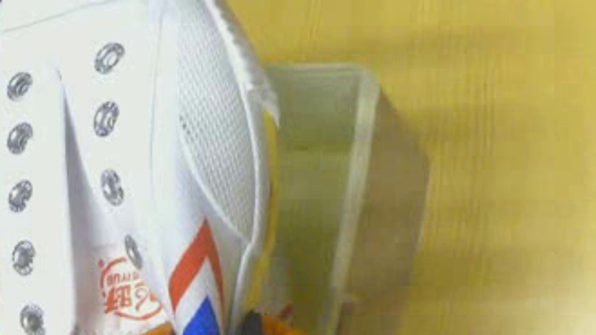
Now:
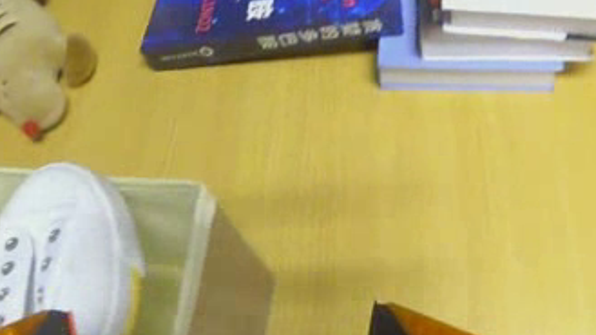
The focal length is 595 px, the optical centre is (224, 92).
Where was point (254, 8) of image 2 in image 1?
out of view
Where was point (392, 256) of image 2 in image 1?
[555, 135]
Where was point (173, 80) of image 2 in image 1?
out of view
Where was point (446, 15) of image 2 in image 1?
out of view
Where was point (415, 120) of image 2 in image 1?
out of view
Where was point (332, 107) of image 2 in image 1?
out of view
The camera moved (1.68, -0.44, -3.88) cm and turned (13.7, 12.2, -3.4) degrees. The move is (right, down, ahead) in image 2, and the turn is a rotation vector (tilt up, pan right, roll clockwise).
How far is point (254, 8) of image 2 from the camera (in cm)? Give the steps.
In image 1: out of view, so can't triangulate
Depth by eye: about 58.7 cm
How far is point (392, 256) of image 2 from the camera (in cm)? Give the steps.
In image 1: (555, 135)
Lens distortion: too large to triangulate
Depth by eye: about 43.1 cm
